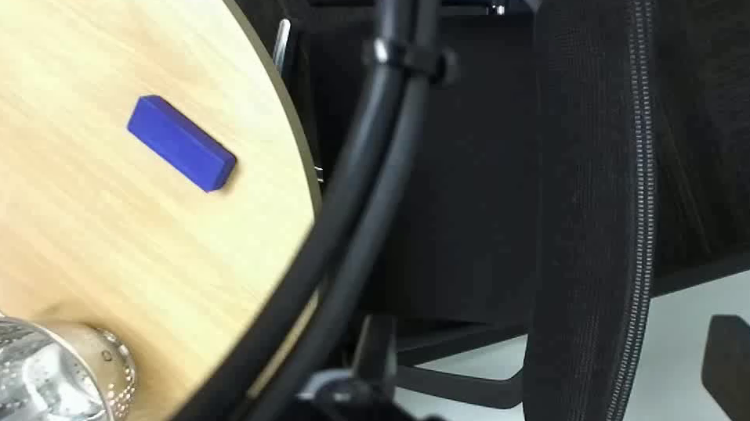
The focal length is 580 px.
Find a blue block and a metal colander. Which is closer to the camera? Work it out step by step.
Blue block: pixel (181, 142), depth ≈ 66.8 cm
Metal colander: pixel (44, 394), depth ≈ 81.8 cm
Compare the depths: 66.8 < 81.8
Closer to the camera: blue block
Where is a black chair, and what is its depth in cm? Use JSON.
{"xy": [490, 185], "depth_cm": 88.6}
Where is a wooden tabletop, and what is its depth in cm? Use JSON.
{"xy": [168, 247], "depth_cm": 75.3}
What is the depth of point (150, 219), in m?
0.744
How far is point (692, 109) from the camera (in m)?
1.248
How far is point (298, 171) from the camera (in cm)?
67.8
